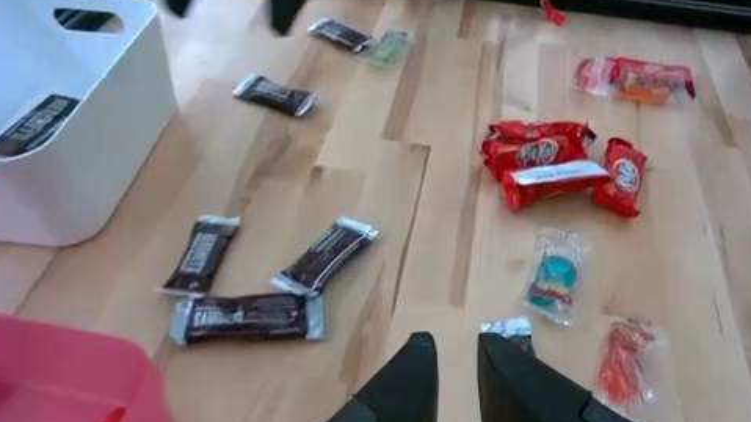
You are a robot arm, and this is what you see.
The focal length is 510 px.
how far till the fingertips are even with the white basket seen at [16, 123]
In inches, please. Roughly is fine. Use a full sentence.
Counting only the direction the gripper points, the white basket seen at [16, 123] is ahead of the jaw tips by 12 in.
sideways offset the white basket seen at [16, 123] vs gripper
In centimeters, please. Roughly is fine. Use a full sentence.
The left-right offset of the white basket seen at [16, 123] with respect to the end effector is 32 cm left.
